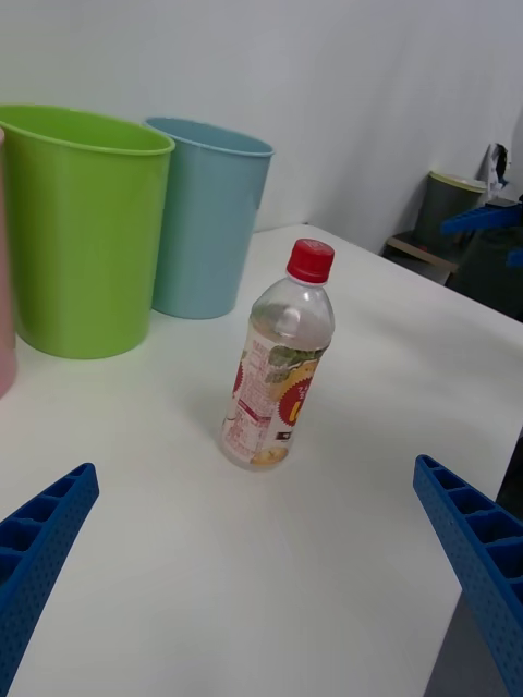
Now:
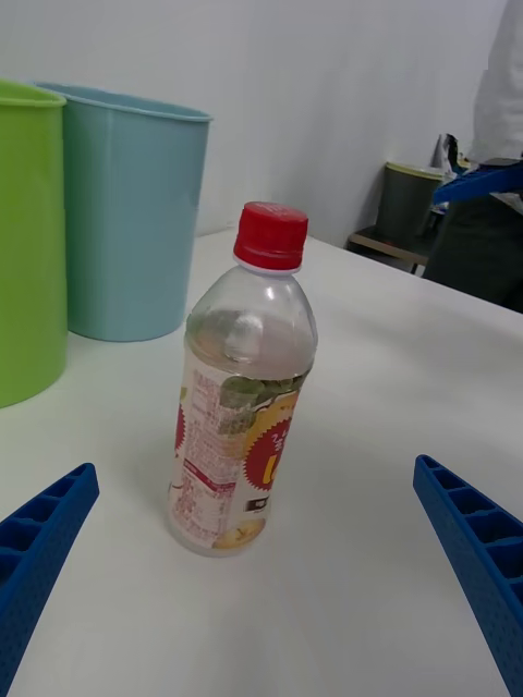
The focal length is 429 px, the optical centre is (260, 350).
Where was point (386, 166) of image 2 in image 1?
[429, 175]
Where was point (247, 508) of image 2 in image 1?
[277, 437]
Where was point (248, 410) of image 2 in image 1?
[285, 368]
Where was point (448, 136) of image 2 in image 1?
[498, 146]
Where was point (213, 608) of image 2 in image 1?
[248, 498]
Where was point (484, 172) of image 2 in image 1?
[486, 210]
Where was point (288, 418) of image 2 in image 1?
[309, 377]
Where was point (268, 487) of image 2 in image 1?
[292, 424]
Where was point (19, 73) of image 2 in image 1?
[128, 104]
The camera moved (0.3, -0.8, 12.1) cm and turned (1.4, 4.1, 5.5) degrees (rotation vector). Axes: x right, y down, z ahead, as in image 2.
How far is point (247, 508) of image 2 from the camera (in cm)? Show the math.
Match in image 1: (277, 437)
Lens distortion: small
Corrected for the turn = (277, 437) rotated by (-1.4, -4.1, -5.5) degrees = (255, 447)
Shift in y = 447 − 508 = -61 px
Pixels from centre = 447 − 350 = 97 px
Depth = (focal length × move down − pixels from centre × move ahead) / shift = (429 × (-0.8) − 97 × 12.1) / (-61) = (-343.2 − 1173.7) / (-61) = -1516.9 / (-61) = 24.9 cm
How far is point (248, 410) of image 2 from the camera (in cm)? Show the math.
Match in image 1: (285, 368)
Lens distortion: small
Corrected for the turn = (285, 368) rotated by (-1.4, -4.1, -5.5) degrees = (256, 377)
Shift in y = 377 − 410 = -33 px
Pixels from centre = 377 − 350 = 27 px
Depth = (focal length × move down − pixels from centre × move ahead) / shift = (429 × (-0.8) − 27 × 12.1) / (-33) = (-343.2 − 326.7) / (-33) = -669.9 / (-33) = 20.3 cm
